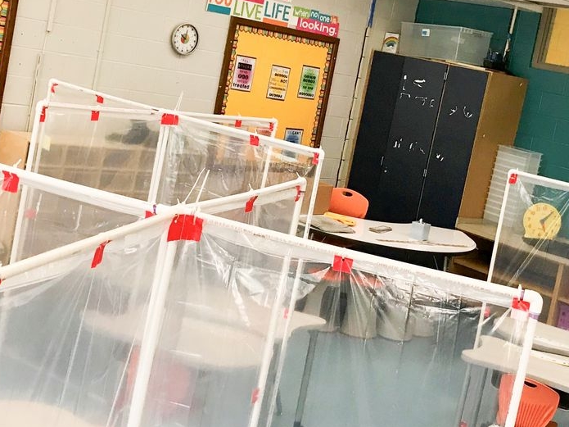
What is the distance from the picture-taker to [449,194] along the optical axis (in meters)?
8.11

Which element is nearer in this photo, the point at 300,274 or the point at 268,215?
the point at 300,274

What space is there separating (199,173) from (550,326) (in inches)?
83.9

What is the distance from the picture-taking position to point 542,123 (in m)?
8.10

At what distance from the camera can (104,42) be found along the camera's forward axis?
21.8 feet

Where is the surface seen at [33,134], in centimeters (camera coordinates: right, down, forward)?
(-119, -37, 469)

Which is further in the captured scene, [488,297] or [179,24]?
[179,24]

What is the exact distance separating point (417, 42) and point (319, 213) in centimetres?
220

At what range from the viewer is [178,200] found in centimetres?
527

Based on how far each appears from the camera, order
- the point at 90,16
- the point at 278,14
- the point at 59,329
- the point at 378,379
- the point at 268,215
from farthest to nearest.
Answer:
the point at 278,14
the point at 90,16
the point at 268,215
the point at 378,379
the point at 59,329

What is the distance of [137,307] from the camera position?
2.59 meters

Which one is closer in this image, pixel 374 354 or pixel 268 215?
pixel 374 354

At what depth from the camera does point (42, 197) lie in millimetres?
3605

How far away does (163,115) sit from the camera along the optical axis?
203 inches

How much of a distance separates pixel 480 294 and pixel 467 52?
6.13 m

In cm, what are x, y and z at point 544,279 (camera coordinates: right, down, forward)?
(143, 36, 517)

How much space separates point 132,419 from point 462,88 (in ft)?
19.6

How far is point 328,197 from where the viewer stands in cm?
751

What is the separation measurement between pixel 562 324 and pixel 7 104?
3.64 metres

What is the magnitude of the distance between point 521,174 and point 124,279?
3114 millimetres

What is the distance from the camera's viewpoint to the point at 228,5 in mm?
7387

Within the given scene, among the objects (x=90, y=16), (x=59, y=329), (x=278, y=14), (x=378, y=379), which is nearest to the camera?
(x=59, y=329)

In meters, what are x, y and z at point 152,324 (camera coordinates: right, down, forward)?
(-0.36, 0.31, 2.67)
